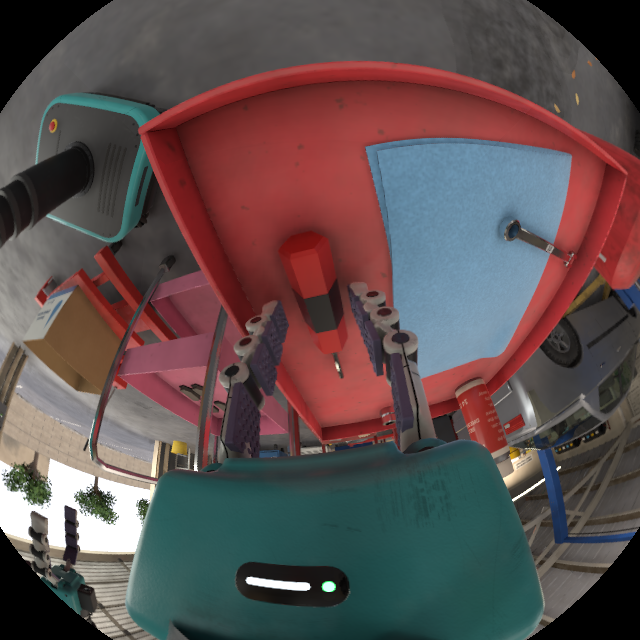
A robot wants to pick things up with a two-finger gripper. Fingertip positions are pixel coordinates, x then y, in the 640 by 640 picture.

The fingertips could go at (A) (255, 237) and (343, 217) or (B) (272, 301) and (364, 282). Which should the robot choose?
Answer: B

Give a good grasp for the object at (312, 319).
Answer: [[283, 301], [354, 286]]

